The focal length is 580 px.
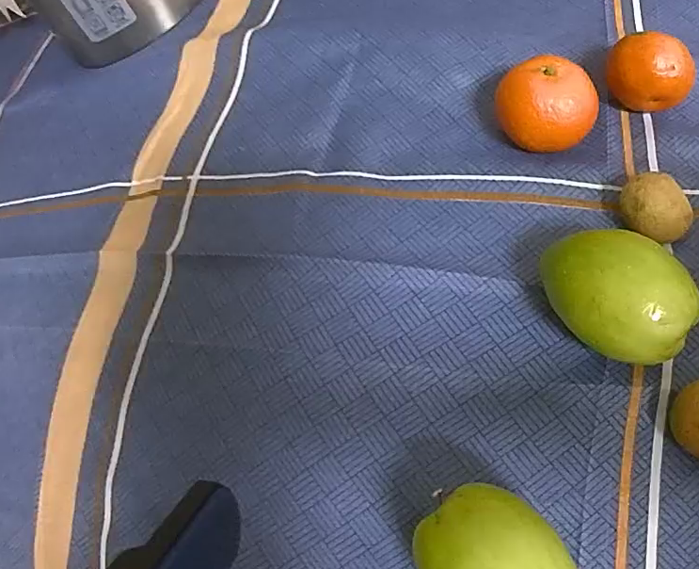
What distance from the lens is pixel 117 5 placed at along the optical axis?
0.314m

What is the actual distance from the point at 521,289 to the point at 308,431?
8.9cm

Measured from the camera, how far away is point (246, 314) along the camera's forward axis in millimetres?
224

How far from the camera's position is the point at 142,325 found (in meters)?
0.239

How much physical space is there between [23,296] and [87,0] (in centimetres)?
18.1

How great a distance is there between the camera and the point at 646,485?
0.153 m

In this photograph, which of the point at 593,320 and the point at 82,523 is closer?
the point at 593,320

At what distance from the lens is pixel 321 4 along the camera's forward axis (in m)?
0.300

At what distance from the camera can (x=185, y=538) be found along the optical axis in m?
0.088

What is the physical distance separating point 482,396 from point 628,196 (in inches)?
3.37

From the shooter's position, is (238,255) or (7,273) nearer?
(238,255)

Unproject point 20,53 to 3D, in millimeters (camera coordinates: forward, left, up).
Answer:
(420, 300, 200)

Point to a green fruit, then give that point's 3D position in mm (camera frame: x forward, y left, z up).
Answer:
(498, 568), at (129, -35, -72)

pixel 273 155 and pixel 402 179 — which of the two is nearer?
pixel 402 179

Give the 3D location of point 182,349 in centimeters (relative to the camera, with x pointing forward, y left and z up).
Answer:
(22.7, 6.9, -2.5)

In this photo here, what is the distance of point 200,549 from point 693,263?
0.587 ft

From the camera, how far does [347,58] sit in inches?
10.63

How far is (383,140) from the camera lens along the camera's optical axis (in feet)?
0.788
